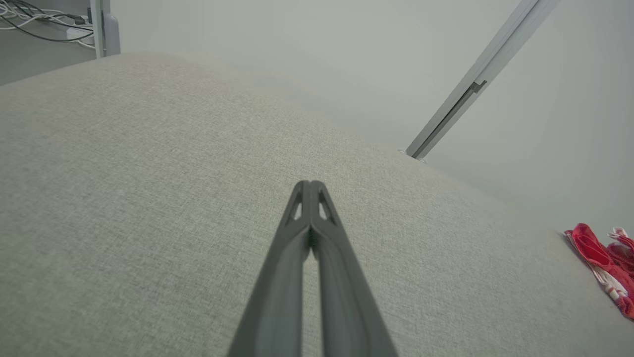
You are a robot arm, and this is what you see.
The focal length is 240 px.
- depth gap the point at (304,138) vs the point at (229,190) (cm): 11.4
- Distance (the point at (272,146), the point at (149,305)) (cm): 19.3
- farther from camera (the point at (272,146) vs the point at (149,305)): point at (272,146)
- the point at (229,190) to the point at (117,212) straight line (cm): 8.4
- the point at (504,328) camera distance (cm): 22.3
